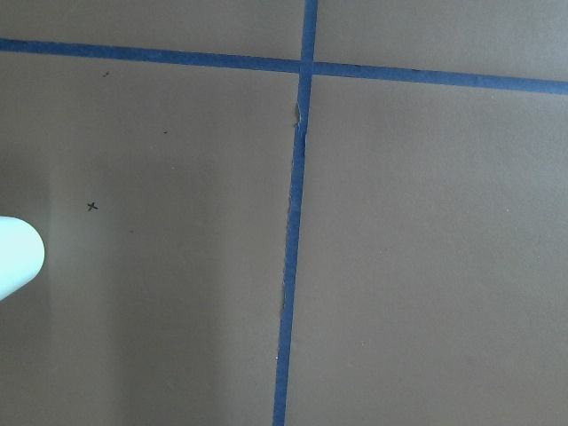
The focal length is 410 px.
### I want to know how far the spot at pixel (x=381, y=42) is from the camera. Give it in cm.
32.8

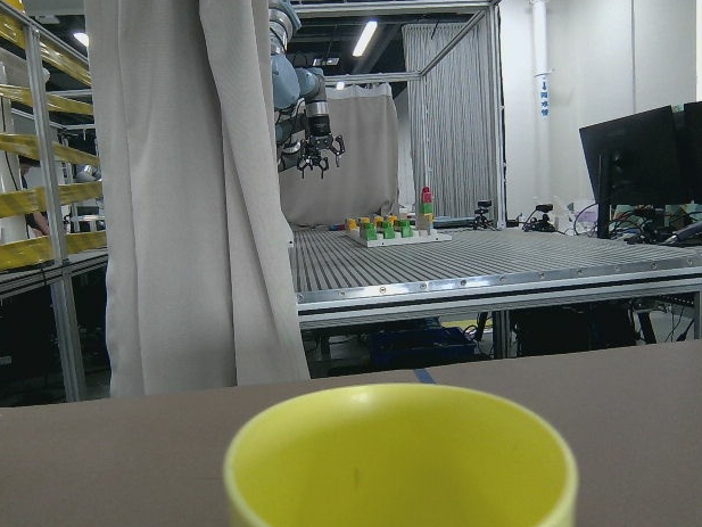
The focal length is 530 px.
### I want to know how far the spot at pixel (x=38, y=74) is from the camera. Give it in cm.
199.9

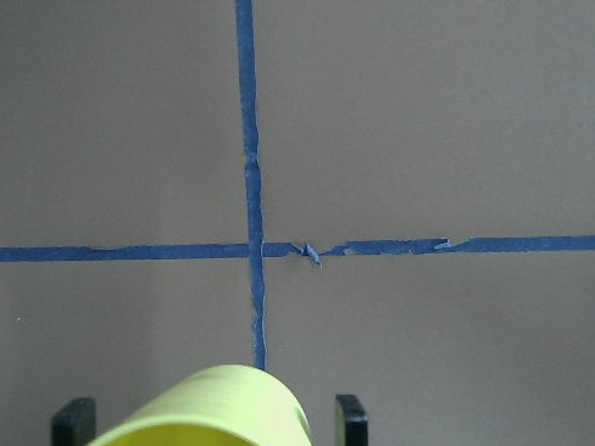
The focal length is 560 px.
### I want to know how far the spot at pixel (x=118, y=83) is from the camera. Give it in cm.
34.3

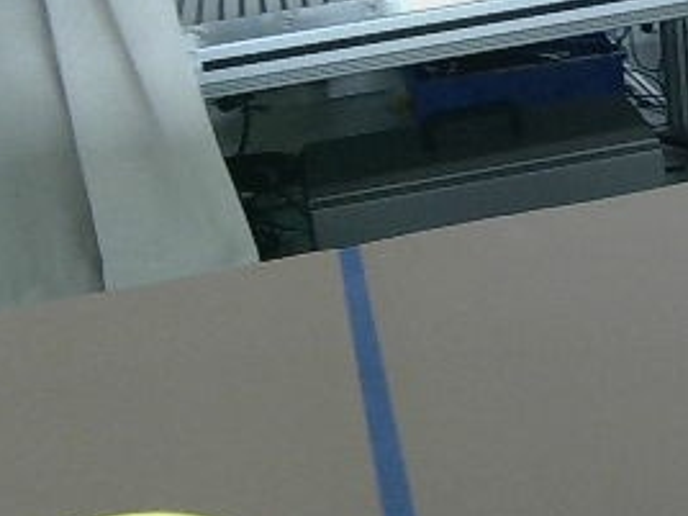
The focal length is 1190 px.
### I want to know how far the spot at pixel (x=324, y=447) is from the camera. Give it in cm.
42.7

